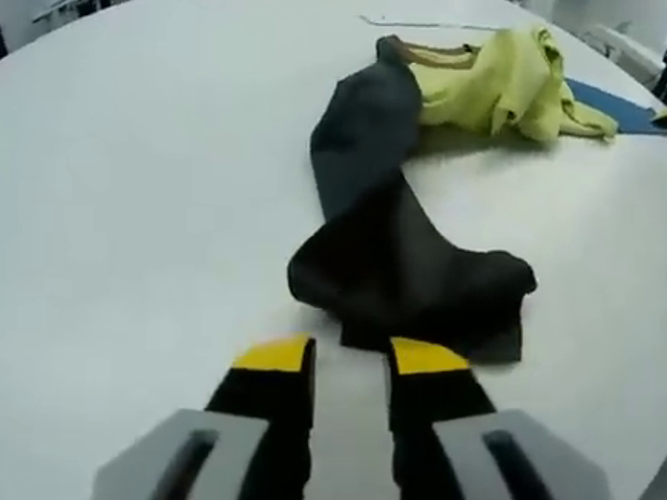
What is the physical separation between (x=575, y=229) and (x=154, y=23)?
26.89 inches

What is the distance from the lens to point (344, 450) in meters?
0.118

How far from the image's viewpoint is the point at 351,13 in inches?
16.43

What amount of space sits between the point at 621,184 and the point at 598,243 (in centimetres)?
11.3

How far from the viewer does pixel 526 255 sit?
17.4 cm

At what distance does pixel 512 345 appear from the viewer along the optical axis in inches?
5.38

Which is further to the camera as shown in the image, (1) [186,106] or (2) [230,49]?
(2) [230,49]

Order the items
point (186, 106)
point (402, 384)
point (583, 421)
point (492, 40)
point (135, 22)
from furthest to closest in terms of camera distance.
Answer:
point (135, 22) → point (186, 106) → point (492, 40) → point (583, 421) → point (402, 384)

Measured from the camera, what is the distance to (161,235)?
0.596 feet

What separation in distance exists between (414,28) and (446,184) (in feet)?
1.121

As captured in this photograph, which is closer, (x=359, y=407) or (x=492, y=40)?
(x=359, y=407)

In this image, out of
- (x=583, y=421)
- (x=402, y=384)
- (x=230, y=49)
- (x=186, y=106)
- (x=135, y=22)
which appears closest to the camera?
(x=402, y=384)

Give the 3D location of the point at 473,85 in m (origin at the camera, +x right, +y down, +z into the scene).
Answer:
(0.102, -0.117, 0.196)

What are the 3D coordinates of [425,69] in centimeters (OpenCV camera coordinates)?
(9.6, -18.4, 28.8)

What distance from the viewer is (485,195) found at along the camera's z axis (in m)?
0.203

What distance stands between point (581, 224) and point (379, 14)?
444 mm

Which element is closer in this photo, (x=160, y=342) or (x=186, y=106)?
(x=160, y=342)

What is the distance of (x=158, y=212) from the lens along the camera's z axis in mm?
192

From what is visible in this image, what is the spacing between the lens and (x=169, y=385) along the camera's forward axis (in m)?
0.130

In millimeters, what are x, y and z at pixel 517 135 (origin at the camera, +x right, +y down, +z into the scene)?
(168, -99, 247)

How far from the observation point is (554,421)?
4.57 inches

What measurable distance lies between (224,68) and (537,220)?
0.329m

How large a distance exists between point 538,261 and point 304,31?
39.0cm
